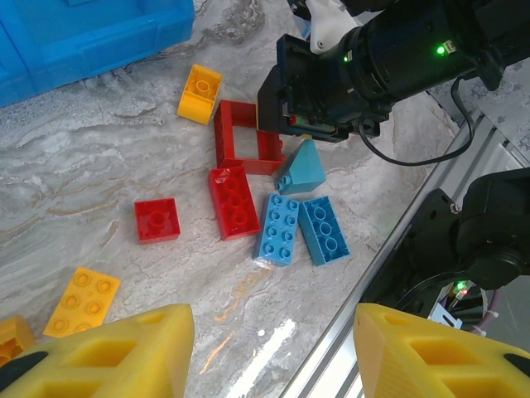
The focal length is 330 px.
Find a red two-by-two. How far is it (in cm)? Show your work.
Location: (157, 220)
Edge pixels: (155, 200), (160, 240)
Apparent size = sqrt((160 - 155)**2 + (240 - 200)**2) = 40 px
Physical size ~ 3.3 cm
Depth = focal length * physical size / apparent size = 330 * 3.3 / 40 = 27.2 cm
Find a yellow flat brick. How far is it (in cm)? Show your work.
Location: (81, 303)
Edge pixels: (62, 296), (104, 319)
Apparent size = sqrt((104 - 62)**2 + (319 - 296)**2) = 48 px
Physical size ~ 3.2 cm
Depth = focal length * physical size / apparent size = 330 * 3.2 / 48 = 22.0 cm
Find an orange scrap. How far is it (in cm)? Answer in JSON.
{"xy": [12, 336], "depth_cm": 19.4}
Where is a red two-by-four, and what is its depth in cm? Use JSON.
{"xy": [233, 201], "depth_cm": 29.7}
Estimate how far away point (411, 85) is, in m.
0.198
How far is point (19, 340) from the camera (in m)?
0.198
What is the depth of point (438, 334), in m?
0.070
